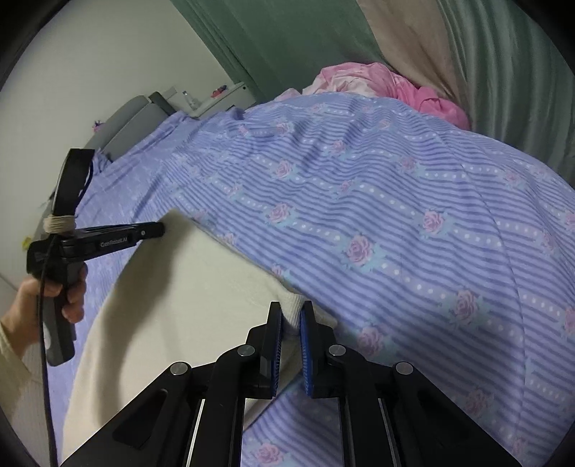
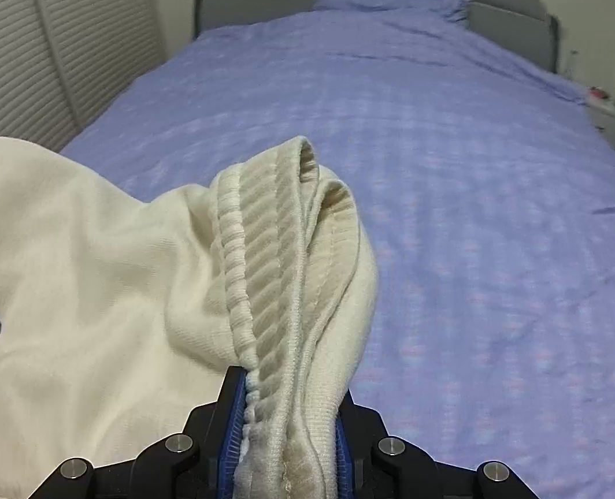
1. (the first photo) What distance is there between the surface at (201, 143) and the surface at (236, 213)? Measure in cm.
Close to 29.8 cm.
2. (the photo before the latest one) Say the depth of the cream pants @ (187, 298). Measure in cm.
Approximately 18.5 cm.
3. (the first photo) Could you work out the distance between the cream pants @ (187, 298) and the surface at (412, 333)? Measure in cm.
Around 18.3 cm.
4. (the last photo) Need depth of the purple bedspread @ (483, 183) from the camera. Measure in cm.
56.7 cm.
